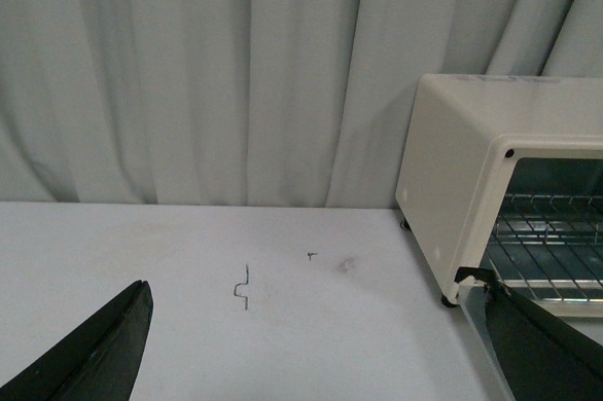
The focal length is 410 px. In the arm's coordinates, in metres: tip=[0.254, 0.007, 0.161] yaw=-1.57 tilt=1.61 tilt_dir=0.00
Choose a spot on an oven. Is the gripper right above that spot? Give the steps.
Oven: pixel (459, 170)
Going straight down, the gripper lands: below the image
Offset right in the image ≈ 0.170 m
Offset up in the image ≈ 0.269 m
Image right, in the arm's axes = (cos(yaw), sin(yaw)) = (cos(-1.57), sin(-1.57)) = (0.001, -1.000)
Image up, in the arm's axes = (-sin(yaw), cos(yaw)) = (1.000, 0.001)
Move = offset right × image right + offset up × image up = 0.170 × (0.001, -1.000) + 0.269 × (1.000, 0.001) = (0.269, -0.170) m
New position = tip + move = (0.254, 0.007) + (0.269, -0.170) = (0.523, -0.163) m
Distance to move = √(0.269² + (-0.170)²) = 0.318 m
Lined up (within 0.02 m)? 0.318 ≥ 0.02, so no
